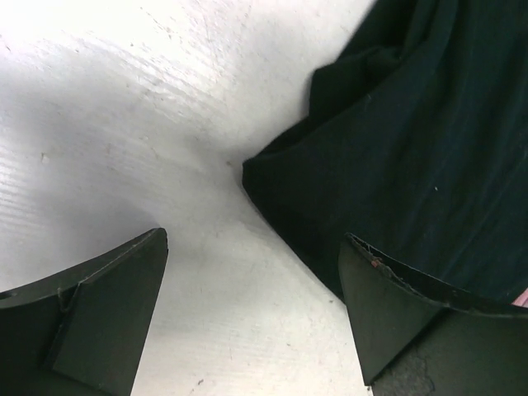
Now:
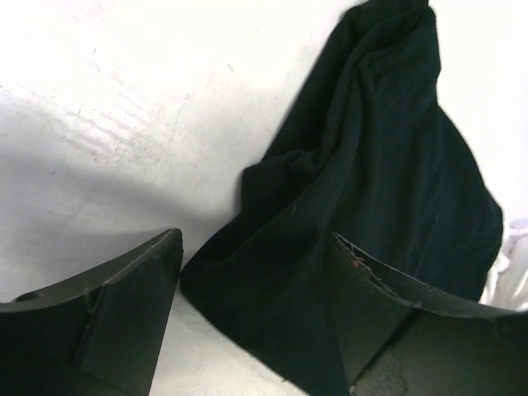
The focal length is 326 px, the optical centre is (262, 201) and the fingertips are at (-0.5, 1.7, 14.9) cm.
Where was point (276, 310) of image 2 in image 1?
[332, 222]
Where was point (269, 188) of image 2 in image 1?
[339, 90]
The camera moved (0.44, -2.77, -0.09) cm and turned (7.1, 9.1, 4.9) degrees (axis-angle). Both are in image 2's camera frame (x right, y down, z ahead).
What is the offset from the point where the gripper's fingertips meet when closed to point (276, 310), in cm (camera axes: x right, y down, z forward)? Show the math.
In image 1: (332, 222)
Lens distortion: small
With the camera's turn undone = (332, 222) rotated by (-7.1, -9.1, -4.9) degrees = (283, 258)
Shift in y = 258 - 310 = -52 px
Pixels from centre = 258 - 201 = 57 px
Depth = (focal length * move down - pixels from centre * move ahead) / shift = (326 * (-2.77) - 57 * (-0.09)) / (-52) = (-903.02 - (-5.13)) / (-52) = -897.89 / (-52) = 17.3 cm
Right of the camera = (x - centre x) * depth / focal length = (276 - 262) * 17.3 / 326 = 0.7 cm
Down from the camera = (y - centre y) * depth / focal length = (310 - 201) * 17.3 / 326 = 5.8 cm
Offset = (right, down, depth) - fingertips = (0.7, 5.8, 17.3) - (-0.5, 1.7, 14.9) = (1.2, 4.1, 2.4) cm
Is that point where the fingertips would close? no
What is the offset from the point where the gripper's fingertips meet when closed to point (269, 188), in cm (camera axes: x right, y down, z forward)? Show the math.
In image 1: (339, 90)
Lens distortion: small
With the camera's turn undone = (339, 90) rotated by (-7.1, -9.1, -4.9) degrees = (277, 132)
Shift in y = 132 - 188 = -56 px
Pixels from centre = 132 - 201 = -69 px
Depth = (focal length * move down - pixels from centre * move ahead) / shift = (326 * (-2.77) - (-69) * (-0.09)) / (-56) = (-903.02 - 6.21) / (-56) = -909.23 / (-56) = 16.2 cm
Right of the camera = (x - centre x) * depth / focal length = (269 - 262) * 16.2 / 326 = 0.3 cm
Down from the camera = (y - centre y) * depth / focal length = (188 - 201) * 16.2 / 326 = -0.6 cm
Offset = (right, down, depth) - fingertips = (0.3, -0.6, 16.2) - (-0.5, 1.7, 14.9) = (0.8, -2.3, 1.3) cm
Is that point where the fingertips would close? no
